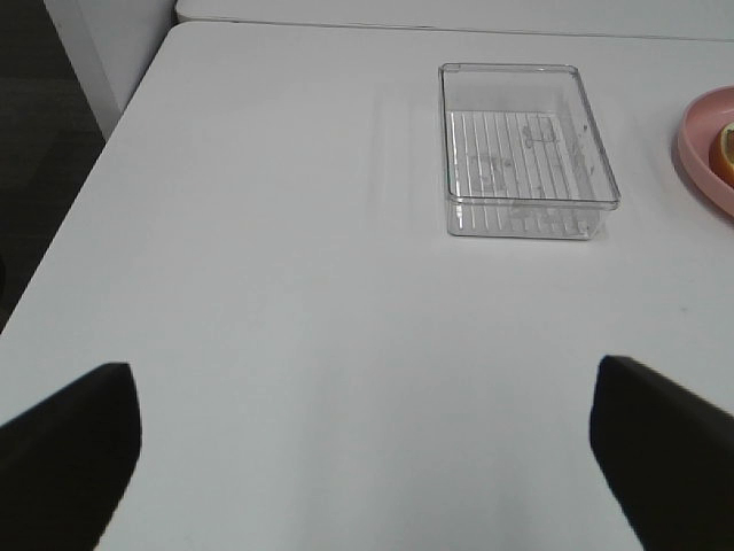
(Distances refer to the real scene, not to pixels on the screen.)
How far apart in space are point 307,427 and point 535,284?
0.21 m

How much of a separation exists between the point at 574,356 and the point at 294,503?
0.703 feet

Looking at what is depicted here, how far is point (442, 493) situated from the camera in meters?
0.34

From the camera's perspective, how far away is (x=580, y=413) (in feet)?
1.23

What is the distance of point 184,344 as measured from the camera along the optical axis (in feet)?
1.33

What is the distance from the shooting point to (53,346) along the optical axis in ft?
1.32

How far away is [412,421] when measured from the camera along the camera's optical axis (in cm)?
36.8

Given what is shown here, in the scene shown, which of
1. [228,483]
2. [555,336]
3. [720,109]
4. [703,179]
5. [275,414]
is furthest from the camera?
[720,109]

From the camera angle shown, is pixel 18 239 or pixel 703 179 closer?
pixel 703 179

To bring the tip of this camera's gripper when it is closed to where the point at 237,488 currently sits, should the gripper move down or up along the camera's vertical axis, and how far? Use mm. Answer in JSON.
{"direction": "down", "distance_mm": 111}

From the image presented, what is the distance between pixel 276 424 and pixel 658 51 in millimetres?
602

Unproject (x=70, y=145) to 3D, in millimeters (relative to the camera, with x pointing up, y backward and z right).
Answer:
(315, -1712, -882)

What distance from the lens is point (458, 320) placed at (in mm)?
420

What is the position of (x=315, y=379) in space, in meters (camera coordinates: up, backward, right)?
(-0.088, -0.388, -0.033)

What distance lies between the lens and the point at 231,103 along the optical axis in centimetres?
59.0

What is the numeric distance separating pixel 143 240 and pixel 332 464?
0.24 metres

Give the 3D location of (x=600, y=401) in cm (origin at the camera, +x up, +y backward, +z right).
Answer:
(-3.1, -11.8, 4.9)

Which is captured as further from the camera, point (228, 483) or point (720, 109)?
point (720, 109)

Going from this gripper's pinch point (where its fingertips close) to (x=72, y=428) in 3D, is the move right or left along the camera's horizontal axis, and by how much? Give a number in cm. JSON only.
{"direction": "left", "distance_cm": 4.8}

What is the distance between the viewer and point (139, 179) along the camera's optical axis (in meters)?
0.52

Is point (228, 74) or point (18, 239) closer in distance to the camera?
point (228, 74)

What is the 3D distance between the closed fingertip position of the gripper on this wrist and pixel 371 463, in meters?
0.25

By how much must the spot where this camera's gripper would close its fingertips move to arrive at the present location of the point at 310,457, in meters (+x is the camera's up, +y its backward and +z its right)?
(-0.097, -0.232, -0.034)

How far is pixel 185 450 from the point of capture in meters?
0.36

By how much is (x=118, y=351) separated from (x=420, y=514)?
0.759 ft

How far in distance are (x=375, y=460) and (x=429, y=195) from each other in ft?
0.80

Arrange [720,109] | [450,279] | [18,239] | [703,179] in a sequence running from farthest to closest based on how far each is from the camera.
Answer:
[18,239] → [720,109] → [703,179] → [450,279]
